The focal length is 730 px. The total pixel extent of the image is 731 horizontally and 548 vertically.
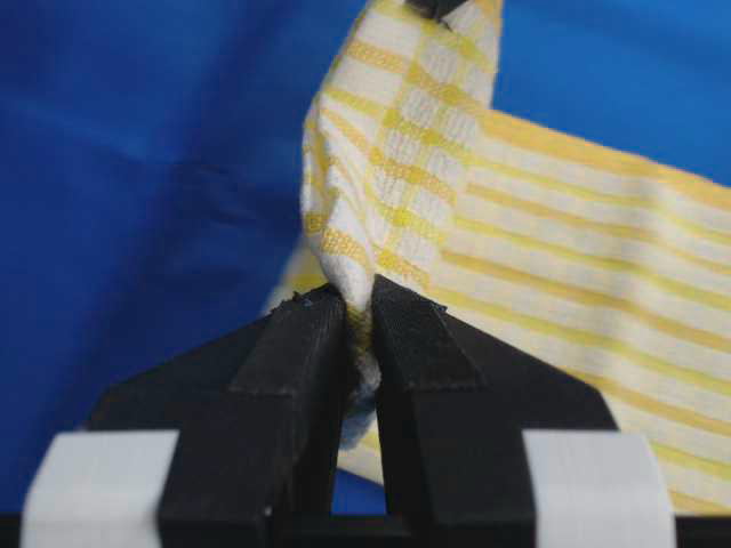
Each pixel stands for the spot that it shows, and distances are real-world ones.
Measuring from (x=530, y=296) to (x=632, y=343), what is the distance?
0.111 ft

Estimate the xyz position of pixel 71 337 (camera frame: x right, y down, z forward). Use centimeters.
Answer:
(-8.4, 2.0, 21.6)

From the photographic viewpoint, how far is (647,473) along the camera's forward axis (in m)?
0.068

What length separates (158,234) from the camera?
0.231 meters

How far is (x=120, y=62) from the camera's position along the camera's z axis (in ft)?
0.833

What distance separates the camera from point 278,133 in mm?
247

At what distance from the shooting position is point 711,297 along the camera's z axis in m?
0.233

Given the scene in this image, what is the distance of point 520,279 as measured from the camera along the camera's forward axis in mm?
232

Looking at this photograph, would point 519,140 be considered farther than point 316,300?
Yes

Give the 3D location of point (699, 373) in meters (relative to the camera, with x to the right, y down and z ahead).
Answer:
(0.106, 0.032, 0.222)

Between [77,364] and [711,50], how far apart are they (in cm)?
25.0

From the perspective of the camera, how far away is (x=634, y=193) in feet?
0.802

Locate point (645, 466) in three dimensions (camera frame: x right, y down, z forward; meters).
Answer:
(0.028, 0.019, 0.069)

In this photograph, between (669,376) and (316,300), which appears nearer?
(316,300)

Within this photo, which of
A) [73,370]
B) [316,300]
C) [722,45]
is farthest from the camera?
[722,45]

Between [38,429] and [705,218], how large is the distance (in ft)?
0.721

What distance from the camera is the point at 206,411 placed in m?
0.078

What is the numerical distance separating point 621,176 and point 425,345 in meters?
0.174

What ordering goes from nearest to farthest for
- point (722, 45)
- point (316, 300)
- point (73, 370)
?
point (316, 300) < point (73, 370) < point (722, 45)

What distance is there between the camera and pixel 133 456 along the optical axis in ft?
0.230

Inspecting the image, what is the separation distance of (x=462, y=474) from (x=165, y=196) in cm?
18.8

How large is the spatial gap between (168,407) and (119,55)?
207mm
